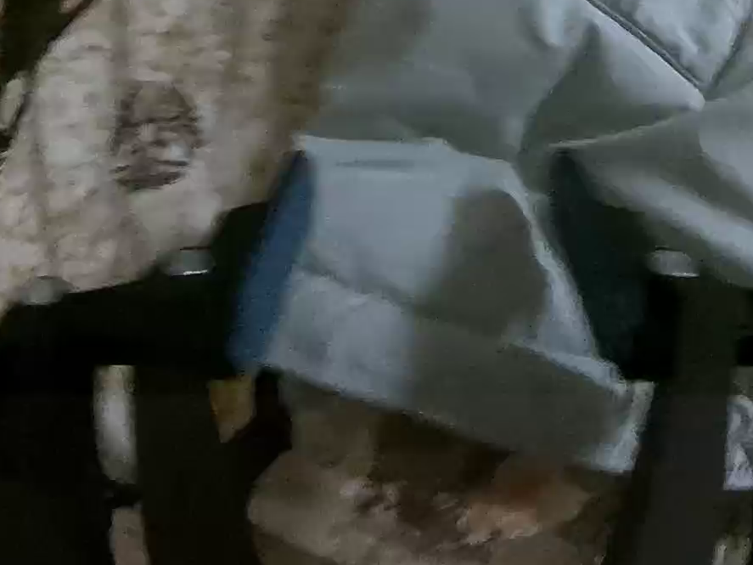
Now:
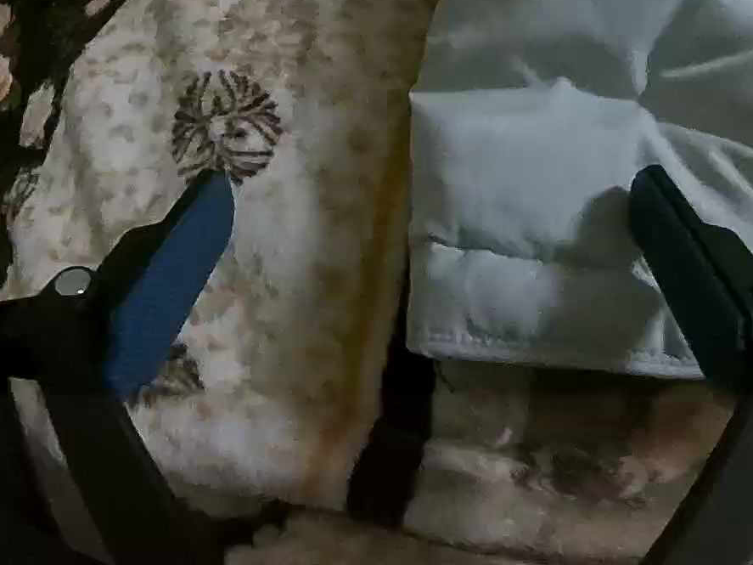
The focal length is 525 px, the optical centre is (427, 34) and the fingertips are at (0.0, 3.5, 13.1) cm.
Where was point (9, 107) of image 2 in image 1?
out of view
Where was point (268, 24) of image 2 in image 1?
[206, 38]
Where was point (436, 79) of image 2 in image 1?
[320, 120]
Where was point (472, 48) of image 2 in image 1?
[352, 95]
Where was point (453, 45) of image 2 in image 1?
[337, 90]
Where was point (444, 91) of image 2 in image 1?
[319, 138]
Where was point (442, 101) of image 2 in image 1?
[319, 145]
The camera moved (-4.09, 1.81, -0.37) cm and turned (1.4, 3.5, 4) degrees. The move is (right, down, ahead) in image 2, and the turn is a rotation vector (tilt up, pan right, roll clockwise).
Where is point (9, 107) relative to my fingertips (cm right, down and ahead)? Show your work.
Match in image 1: out of view, so can't triangulate
Depth by eye ≈ 20.0 cm
Right of the camera ≈ -21.1 cm
Down from the camera ≈ 3.7 cm
From the fingertips = (right, down, depth) - fingertips = (-21.1, 3.7, 20.0) - (0.0, 3.5, 13.1) = (-21.1, 0.2, 6.9) cm
Between the fingers? no
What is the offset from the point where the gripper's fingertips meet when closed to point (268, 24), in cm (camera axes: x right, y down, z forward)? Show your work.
Match in image 1: (206, 38)
Lens distortion: too large to triangulate
Depth by eye ≈ 20.7 cm
Right of the camera ≈ -6.5 cm
Down from the camera ≈ -0.4 cm
From the fingertips = (right, down, depth) - fingertips = (-6.5, -0.4, 20.7) - (0.0, 3.5, 13.1) = (-6.5, -3.9, 7.6) cm
Between the fingers? no
